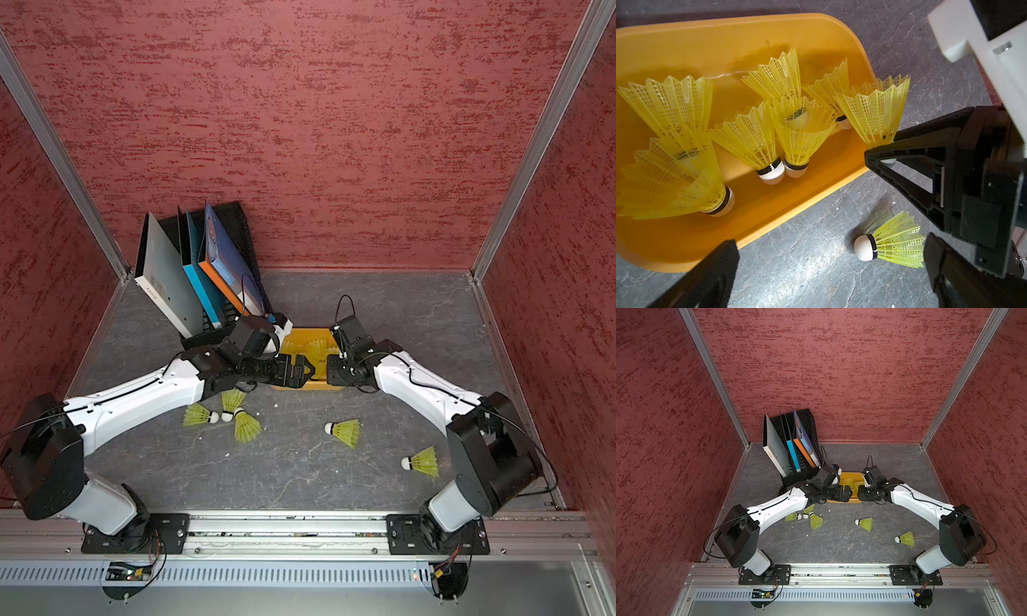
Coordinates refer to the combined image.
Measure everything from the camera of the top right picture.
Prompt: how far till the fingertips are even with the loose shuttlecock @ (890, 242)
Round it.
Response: 0.10 m.

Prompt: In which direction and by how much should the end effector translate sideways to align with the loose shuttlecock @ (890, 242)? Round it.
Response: 0.07 m right.

